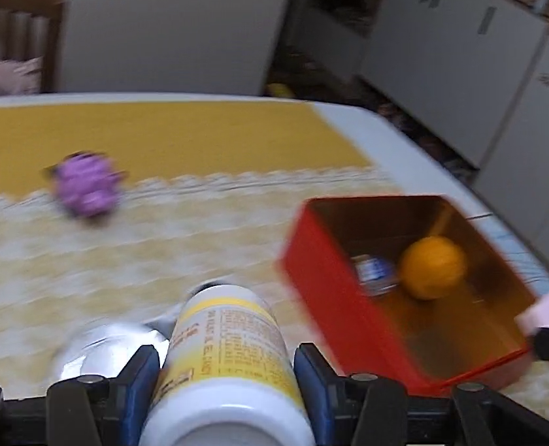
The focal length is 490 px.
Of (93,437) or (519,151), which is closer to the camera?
(93,437)

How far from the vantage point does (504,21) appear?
1948mm

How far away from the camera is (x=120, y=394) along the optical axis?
0.333 feet

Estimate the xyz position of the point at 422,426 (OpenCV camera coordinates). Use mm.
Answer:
(31, 41, 92)

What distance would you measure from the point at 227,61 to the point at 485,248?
1145 mm

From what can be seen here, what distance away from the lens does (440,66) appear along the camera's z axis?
230.0 centimetres

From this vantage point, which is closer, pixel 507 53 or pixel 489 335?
pixel 489 335

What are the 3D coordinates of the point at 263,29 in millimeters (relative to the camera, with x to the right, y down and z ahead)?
(-26, -582, 1390)

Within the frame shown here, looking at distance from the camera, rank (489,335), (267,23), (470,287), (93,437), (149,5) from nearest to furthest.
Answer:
1. (93,437)
2. (489,335)
3. (470,287)
4. (149,5)
5. (267,23)

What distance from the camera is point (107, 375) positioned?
0.244m

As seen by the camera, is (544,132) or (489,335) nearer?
(489,335)

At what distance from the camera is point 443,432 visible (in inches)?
3.53

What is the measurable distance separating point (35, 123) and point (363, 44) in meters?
2.573

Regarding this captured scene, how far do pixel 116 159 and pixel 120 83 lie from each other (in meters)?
0.901

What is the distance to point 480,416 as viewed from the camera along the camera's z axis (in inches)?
3.20

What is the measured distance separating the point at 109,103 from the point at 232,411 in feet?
1.690

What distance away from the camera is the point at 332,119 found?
0.690 meters

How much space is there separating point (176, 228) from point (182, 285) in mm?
64

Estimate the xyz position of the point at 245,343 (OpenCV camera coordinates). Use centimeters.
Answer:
(-0.7, 3.1, 12.4)

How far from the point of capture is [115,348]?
25.3cm

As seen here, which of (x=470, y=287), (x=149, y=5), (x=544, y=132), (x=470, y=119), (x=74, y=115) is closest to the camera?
(x=470, y=287)

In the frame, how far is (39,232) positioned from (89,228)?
0.042 m

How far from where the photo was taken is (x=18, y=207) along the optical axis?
0.371 meters
